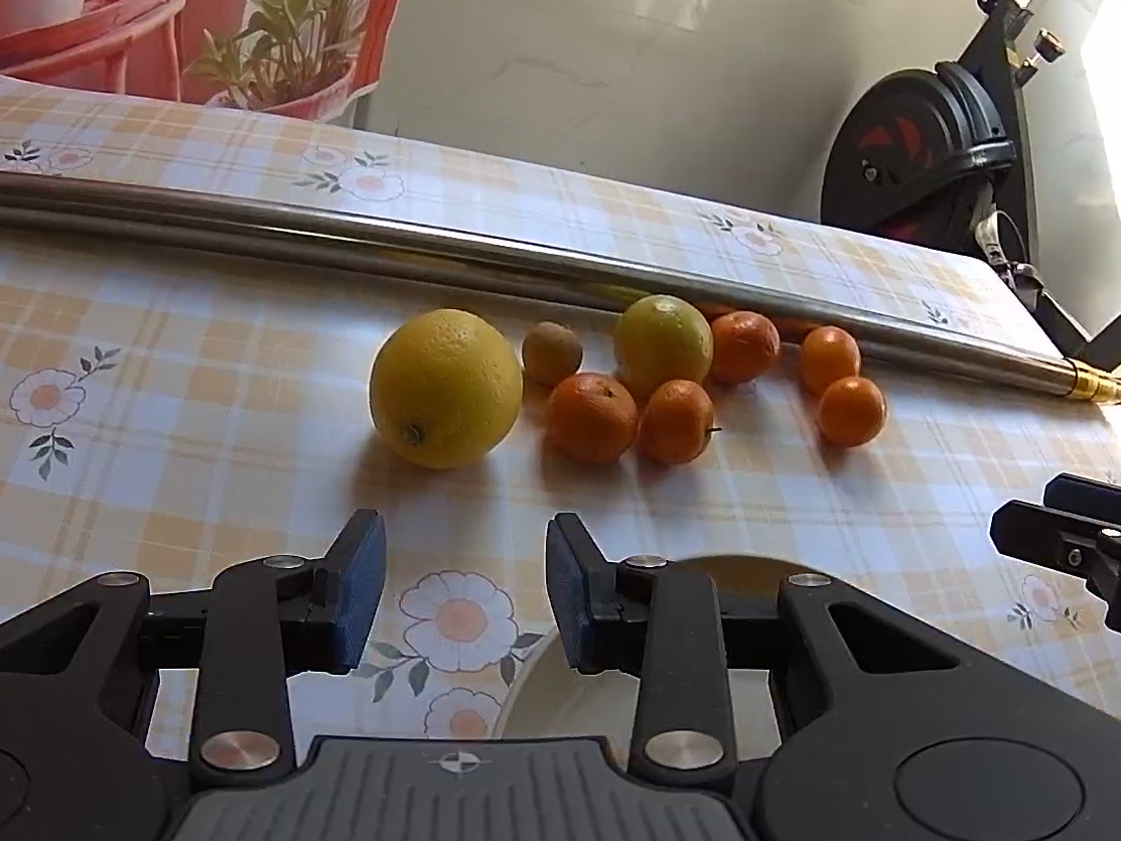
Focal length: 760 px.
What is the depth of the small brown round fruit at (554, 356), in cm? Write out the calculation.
True size ≈ 2.7 cm
Endpoints: (521, 345), (580, 365)
Size in pixels = √((580 - 521)² + (365 - 345)²) = 62 px
Depth = focal length · true size / size in pixels = 760 · 2.7 / 62 = 33.1 cm
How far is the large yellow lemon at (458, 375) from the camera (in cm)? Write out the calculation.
True size ≈ 5.7 cm
Endpoints: (389, 445), (500, 334)
Size in pixels = √((500 - 389)² + (445 - 334)²) = 157 px
Depth = focal length · true size / size in pixels = 760 · 5.7 / 157 = 27.6 cm
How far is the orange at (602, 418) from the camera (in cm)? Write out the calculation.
True size ≈ 3.7 cm
Endpoints: (545, 418), (637, 418)
Size in pixels = 637 - 545 = 92 px
Depth = focal length · true size / size in pixels = 760 · 3.7 / 92 = 30.6 cm
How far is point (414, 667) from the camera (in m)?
0.224
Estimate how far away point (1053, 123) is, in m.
1.057
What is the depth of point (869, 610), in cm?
8.2
